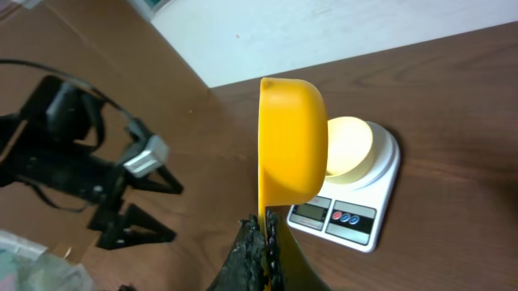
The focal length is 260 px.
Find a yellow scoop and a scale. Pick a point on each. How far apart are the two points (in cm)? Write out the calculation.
Yellow scoop: pixel (292, 145), depth ≈ 9.8 cm
Scale: pixel (341, 217), depth ≈ 40.5 cm
Gap in the image plane ≈ 16.2 cm
Depth gap = 40.5 − 9.8 = 30.7 cm
Straight-line distance = √(gap in the image plane² + depth gap²) = √(16.2² + 30.7²) = 34.7 cm
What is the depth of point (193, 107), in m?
1.124
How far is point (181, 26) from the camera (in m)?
0.923
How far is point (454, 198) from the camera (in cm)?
34.8
